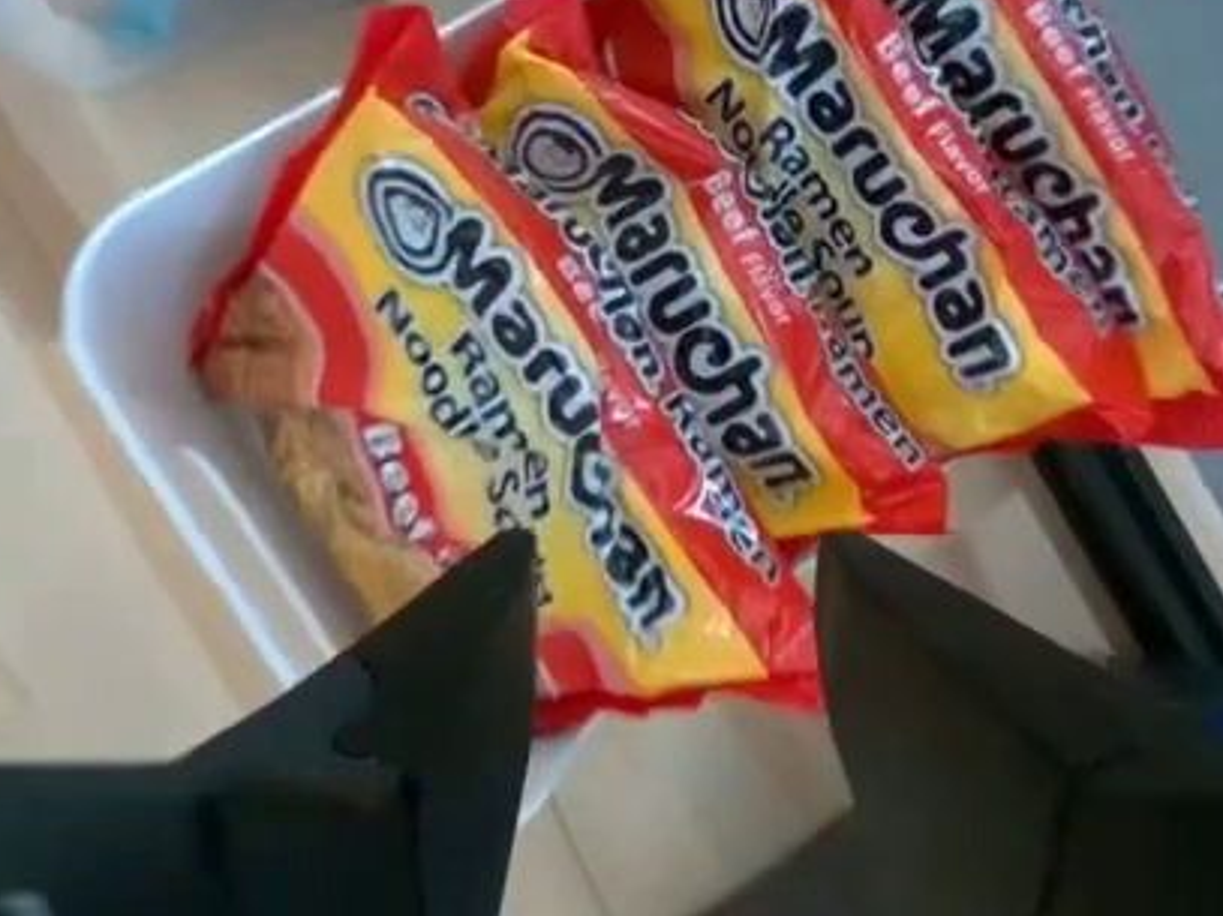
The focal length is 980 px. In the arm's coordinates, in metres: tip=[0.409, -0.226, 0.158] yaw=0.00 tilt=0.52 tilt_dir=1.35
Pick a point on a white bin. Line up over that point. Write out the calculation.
White bin: pixel (166, 241)
Where the gripper would land: (610, 562)
Error right in the picture: about -0.084 m
Error up in the picture: about 0.061 m
Picture right, in the arm's axes = (cos(yaw), sin(yaw)) = (cos(0.00), sin(0.00)) = (1.000, 0.000)
Picture up, in the arm's axes = (-sin(yaw), cos(yaw)) = (0.000, 1.000)
Move = error right * picture right + error up * picture up = -0.084 * (1.000, 0.000) + 0.061 * (0.000, 1.000) = (-0.084, 0.061) m
Target = tip + move = (0.409, -0.226) + (-0.084, 0.061) = (0.325, -0.165) m
Length of the move = sqrt((-0.084)^2 + 0.061^2) = 0.104 m
Lined up already (within 0.02 m)? 0.104 >= 0.02, so no
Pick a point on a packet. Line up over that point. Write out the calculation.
Packet: pixel (386, 316)
Where the gripper would land: (610, 562)
Error right in the picture: about -0.040 m
Error up in the picture: about 0.044 m
Picture right, in the arm's axes = (cos(yaw), sin(yaw)) = (cos(0.00), sin(0.00)) = (1.000, 0.000)
Picture up, in the arm's axes = (-sin(yaw), cos(yaw)) = (0.000, 1.000)
Move = error right * picture right + error up * picture up = -0.040 * (1.000, 0.000) + 0.044 * (0.000, 1.000) = (-0.040, 0.044) m
Target = tip + move = (0.409, -0.226) + (-0.040, 0.044) = (0.369, -0.182) m
Length of the move = sqrt((-0.040)^2 + 0.044^2) = 0.059 m
Lined up already (within 0.02 m)? 0.059 >= 0.02, so no
